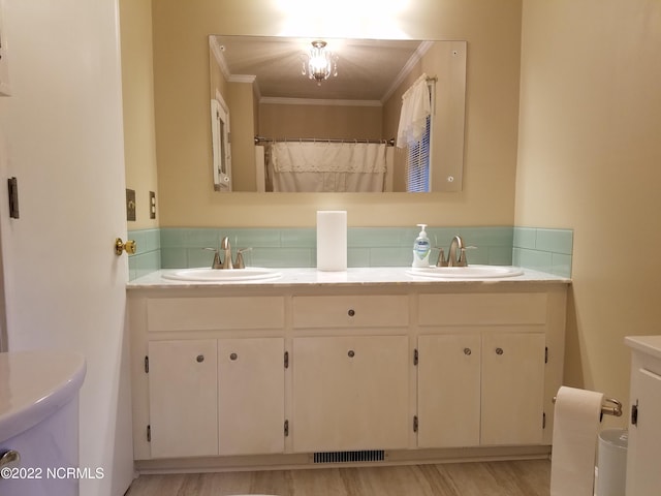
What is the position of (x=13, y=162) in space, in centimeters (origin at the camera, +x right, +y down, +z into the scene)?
(-73, -20, 98)

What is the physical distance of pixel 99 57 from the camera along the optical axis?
4.67ft

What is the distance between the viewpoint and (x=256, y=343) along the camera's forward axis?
67.3 inches

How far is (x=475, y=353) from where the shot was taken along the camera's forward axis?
1.78 m

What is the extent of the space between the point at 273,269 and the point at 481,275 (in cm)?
98

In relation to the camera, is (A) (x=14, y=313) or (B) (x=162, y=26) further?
(B) (x=162, y=26)

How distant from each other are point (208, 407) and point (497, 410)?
120 cm

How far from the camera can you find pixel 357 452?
1823 millimetres

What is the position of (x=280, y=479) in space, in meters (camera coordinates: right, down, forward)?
(-0.20, 0.95, 1.74)

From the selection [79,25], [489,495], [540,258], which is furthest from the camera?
[540,258]

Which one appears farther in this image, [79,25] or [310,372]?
[310,372]

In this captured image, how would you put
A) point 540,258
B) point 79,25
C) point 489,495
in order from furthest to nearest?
point 540,258
point 489,495
point 79,25

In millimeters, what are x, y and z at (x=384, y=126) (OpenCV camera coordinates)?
(274, -612, 2152)

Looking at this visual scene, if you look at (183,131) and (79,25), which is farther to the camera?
(183,131)

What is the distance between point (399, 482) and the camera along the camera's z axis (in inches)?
68.1

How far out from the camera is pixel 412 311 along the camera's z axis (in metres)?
1.75

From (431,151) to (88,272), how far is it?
5.30 ft

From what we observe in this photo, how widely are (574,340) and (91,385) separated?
5.96 ft

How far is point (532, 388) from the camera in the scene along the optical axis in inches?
70.9

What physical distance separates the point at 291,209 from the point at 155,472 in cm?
131

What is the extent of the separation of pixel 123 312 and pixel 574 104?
1.97m

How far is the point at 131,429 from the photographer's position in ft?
5.57

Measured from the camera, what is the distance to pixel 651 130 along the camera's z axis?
1.36m
